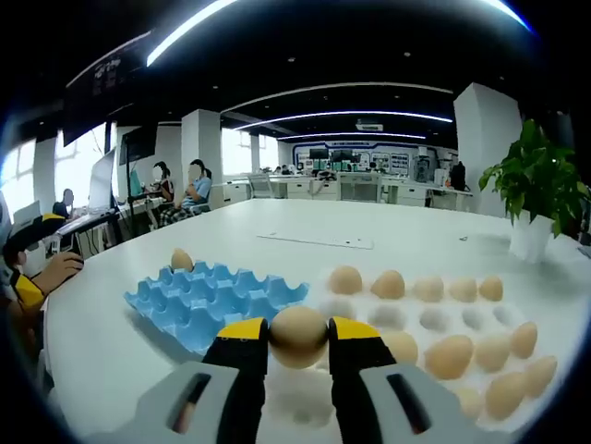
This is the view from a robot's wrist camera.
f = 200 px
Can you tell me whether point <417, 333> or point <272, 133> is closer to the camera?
point <417, 333>

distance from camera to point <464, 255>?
32.2 cm

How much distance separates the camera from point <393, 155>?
483.2 cm

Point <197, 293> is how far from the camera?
21.2 cm

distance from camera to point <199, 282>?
22.6 cm

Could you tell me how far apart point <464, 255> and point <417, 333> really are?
33.2 cm

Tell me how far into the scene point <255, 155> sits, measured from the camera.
550.8 cm

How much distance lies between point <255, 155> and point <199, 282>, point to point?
588.1 cm

